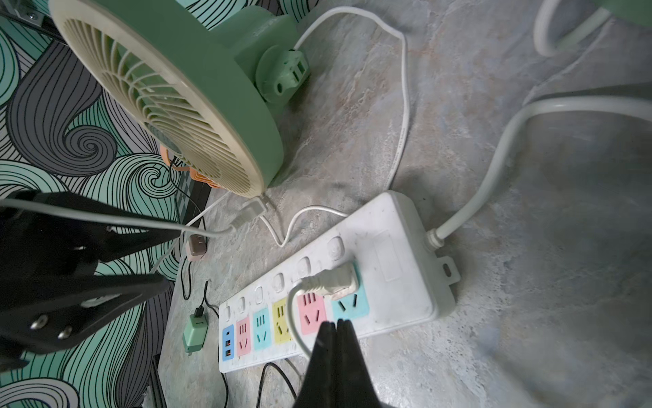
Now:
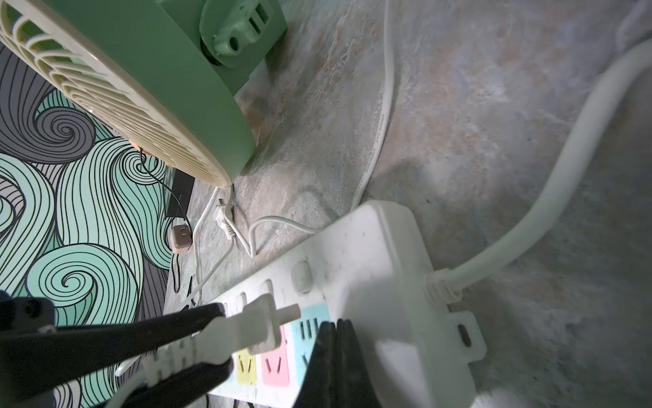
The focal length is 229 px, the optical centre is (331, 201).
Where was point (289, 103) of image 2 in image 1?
[314, 131]
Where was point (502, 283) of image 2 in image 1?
[469, 245]
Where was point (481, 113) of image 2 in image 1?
[455, 143]
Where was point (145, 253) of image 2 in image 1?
[153, 267]
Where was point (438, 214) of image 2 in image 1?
[430, 206]
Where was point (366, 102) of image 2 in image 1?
[378, 133]
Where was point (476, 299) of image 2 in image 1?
[455, 257]
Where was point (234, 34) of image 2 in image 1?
[280, 81]
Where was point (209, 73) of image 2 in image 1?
[263, 109]
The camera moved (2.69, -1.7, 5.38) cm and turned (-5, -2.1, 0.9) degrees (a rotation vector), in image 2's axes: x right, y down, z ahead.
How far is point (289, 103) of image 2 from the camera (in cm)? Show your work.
Match in image 1: (314, 131)
Lens distortion: small, but non-square pixels can throw off triangulation
Estimated depth ~ 21.5 cm
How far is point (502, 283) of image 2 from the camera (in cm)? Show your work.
Match in image 1: (469, 245)
Lens distortion: small
Corrected for the turn = (469, 245) rotated by (5, 2.1, -0.9) degrees = (479, 223)
Shift in y = 223 - 283 = -60 px
Pixels from centre = 223 - 201 = 22 px
Depth = (focal length * move down - pixels from centre * move ahead) / shift = (229 * (-1.7) - 22 * 5.38) / (-60) = (-389.3 - 118.36) / (-60) = -507.66 / (-60) = 8.5 cm
